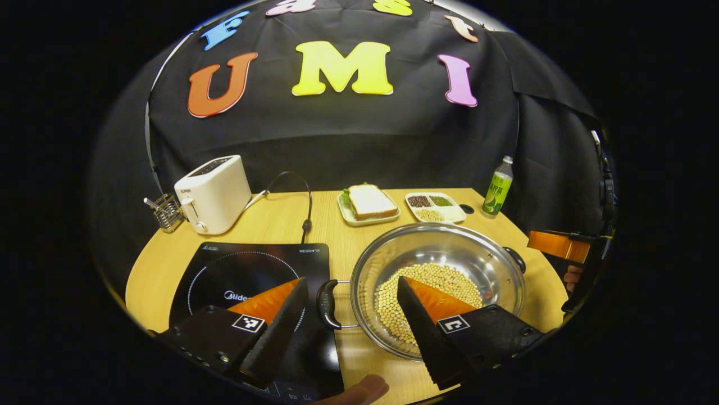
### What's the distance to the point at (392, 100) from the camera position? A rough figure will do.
52 cm

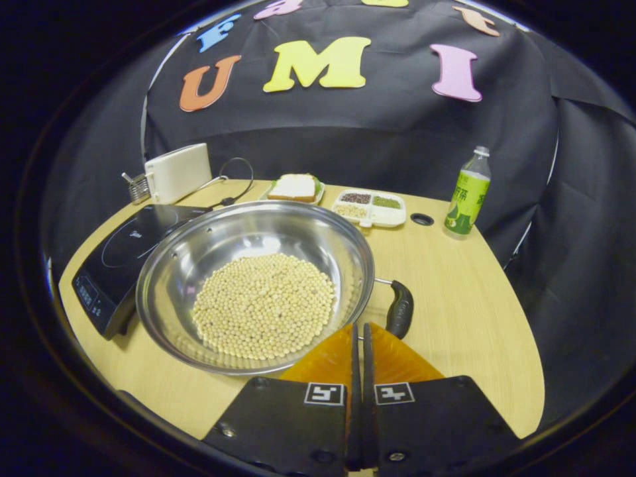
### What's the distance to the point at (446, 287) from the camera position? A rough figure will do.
26 cm

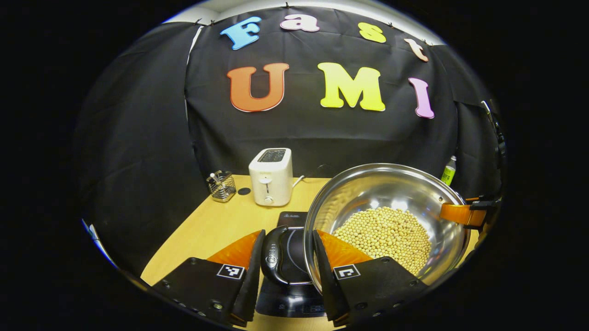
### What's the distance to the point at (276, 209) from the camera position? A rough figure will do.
44 cm

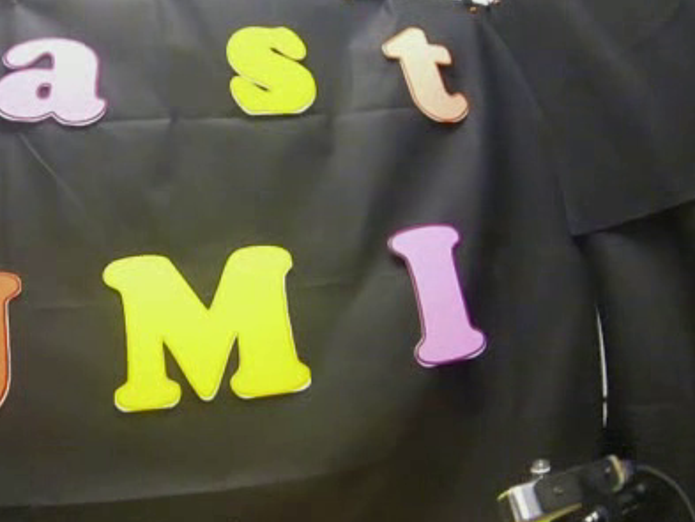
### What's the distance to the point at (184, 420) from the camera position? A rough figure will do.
86 cm

